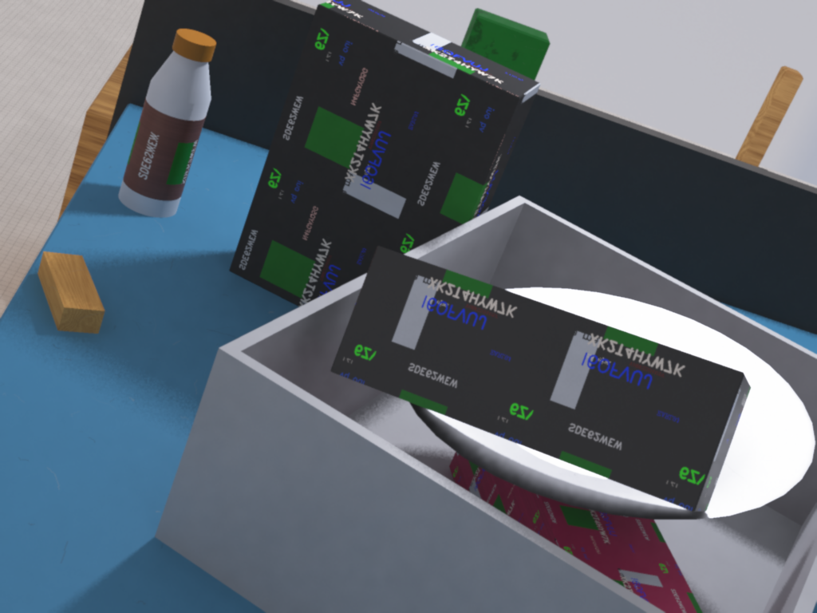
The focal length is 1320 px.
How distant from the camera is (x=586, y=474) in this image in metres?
0.732

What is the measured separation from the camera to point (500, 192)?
123.9 cm

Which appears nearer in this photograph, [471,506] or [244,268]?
[471,506]

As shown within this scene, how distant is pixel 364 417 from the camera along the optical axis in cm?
86.4

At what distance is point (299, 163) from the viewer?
3.063 feet

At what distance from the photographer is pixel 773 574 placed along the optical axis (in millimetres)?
874

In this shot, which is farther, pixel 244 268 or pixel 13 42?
pixel 13 42

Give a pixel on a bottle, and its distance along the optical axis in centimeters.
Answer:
(169, 128), 98.1 centimeters

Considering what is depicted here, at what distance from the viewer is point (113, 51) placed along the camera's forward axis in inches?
153.11

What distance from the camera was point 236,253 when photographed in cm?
97.4

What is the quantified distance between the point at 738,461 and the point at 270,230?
0.382 metres

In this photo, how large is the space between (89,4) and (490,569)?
3882 millimetres

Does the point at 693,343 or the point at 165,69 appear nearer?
the point at 693,343

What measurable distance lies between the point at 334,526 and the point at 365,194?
0.341 m

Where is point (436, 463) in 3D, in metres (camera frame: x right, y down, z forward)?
(0.018, 0.101, 0.846)

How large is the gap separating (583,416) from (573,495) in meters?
0.066

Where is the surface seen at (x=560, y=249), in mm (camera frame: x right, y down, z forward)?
(112, -42, 973)

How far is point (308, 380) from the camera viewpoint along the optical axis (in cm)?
75.4
